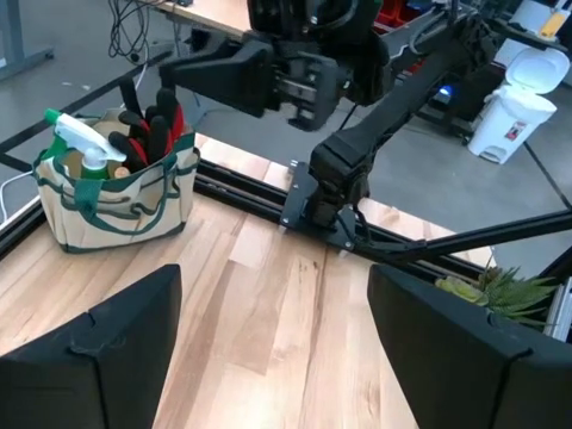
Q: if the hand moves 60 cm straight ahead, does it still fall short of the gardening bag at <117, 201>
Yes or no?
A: no
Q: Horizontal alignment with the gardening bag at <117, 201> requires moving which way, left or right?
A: left
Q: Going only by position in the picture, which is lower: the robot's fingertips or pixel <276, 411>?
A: pixel <276, 411>
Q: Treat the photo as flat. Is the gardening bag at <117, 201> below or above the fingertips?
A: above
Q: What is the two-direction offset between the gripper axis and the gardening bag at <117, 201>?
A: left: 15.4 cm, down: 7.5 cm
